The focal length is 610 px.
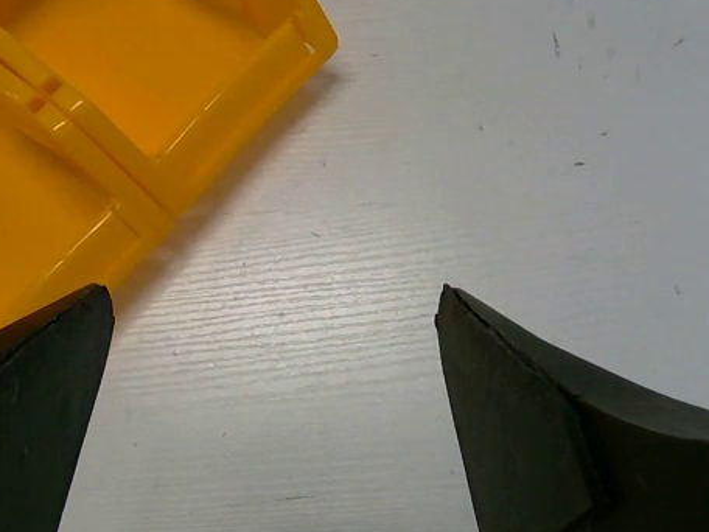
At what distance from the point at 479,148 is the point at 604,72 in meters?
0.08

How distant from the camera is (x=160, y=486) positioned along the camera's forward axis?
26.7 cm

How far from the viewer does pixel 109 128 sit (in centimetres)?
23.9

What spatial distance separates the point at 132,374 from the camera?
27.9cm

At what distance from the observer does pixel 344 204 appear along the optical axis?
0.994 feet

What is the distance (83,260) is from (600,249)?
23.7 cm

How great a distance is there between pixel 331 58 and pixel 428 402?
18.4 centimetres

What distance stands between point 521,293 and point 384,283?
6.4cm

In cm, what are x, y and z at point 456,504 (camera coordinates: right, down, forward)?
(4.3, 10.2, 26.9)

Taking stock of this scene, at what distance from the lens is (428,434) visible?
10.86 inches

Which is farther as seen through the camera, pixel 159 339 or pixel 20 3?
pixel 20 3

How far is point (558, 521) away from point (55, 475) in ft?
0.29

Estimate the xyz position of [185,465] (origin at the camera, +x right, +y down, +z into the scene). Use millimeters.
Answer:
(-75, 89, 270)

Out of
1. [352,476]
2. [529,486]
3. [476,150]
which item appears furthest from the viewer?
[476,150]

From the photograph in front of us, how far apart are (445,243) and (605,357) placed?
0.09m

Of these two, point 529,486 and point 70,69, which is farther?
point 70,69

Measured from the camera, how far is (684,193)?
0.31 meters

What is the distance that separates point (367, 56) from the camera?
32.5cm

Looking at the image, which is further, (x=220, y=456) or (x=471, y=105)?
(x=471, y=105)

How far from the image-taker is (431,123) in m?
0.32

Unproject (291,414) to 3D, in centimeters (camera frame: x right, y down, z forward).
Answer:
(-2.9, 6.7, 27.7)

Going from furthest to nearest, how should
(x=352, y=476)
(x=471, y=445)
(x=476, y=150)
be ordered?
(x=476, y=150)
(x=352, y=476)
(x=471, y=445)

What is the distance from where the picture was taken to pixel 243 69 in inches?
10.74
